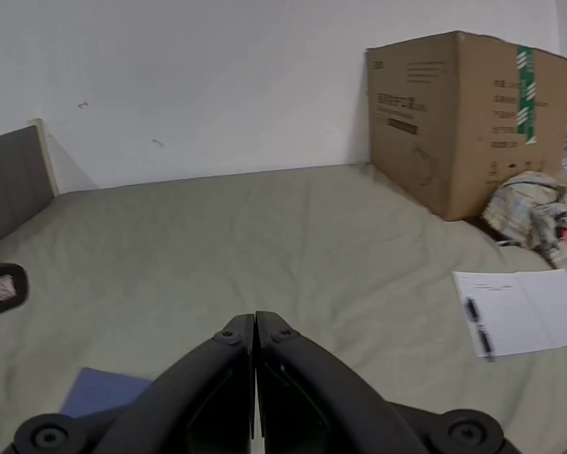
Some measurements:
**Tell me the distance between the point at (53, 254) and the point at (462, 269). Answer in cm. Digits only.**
101.3

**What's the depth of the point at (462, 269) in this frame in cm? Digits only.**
54.5

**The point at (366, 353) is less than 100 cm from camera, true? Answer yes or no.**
Yes

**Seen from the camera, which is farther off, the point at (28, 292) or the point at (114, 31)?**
point at (114, 31)

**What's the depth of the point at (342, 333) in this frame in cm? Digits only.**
44.1

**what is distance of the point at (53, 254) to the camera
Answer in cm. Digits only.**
65.3

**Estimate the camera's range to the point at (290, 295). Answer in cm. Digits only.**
52.8

